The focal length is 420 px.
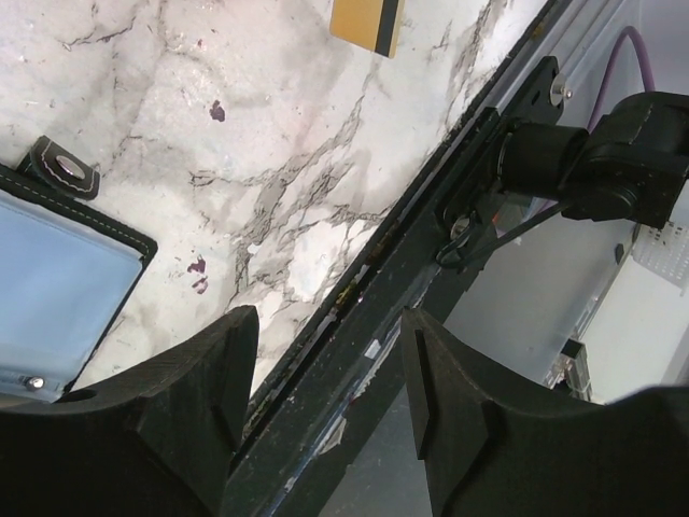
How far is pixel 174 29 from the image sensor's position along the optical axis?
0.18 metres

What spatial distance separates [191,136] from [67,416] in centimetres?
17.5

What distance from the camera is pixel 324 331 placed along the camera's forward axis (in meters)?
0.31

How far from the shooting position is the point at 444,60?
0.30 m

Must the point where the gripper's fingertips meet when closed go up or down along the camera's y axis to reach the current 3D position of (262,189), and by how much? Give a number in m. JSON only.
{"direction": "up", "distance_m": 0.060}

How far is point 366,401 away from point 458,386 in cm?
30.2

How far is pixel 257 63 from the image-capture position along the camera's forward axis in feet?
0.69

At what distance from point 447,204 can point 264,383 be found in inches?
7.94

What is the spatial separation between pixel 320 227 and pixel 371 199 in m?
0.05

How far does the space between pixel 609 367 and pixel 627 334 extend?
0.08 meters

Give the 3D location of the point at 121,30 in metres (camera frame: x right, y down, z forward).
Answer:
(-0.091, -0.094, 0.168)

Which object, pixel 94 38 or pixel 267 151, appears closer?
pixel 94 38

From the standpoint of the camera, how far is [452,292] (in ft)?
1.34

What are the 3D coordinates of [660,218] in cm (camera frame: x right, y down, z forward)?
(21.9, -3.2, 29.2)

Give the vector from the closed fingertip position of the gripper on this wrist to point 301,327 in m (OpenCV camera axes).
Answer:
(-0.025, 0.025, 0.142)

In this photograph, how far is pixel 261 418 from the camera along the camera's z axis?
29.6cm

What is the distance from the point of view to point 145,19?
0.566ft

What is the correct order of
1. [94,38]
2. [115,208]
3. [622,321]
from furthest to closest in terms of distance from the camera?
[622,321] > [115,208] > [94,38]

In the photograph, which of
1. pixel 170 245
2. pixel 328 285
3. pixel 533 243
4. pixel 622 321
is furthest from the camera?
pixel 622 321

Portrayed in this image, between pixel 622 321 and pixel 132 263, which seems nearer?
pixel 132 263

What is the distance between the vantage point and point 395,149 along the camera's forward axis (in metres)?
0.30

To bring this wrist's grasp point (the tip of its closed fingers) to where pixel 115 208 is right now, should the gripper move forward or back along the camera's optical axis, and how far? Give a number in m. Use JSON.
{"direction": "forward", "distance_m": 0.038}

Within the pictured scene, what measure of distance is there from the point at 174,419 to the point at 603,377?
3.300 ft

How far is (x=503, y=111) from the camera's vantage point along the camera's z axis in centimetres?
37.4

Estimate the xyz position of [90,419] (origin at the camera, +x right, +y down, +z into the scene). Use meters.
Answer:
(-0.033, 0.020, 0.054)

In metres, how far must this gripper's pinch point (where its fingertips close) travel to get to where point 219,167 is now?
0.11

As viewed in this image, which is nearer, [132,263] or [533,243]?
[132,263]
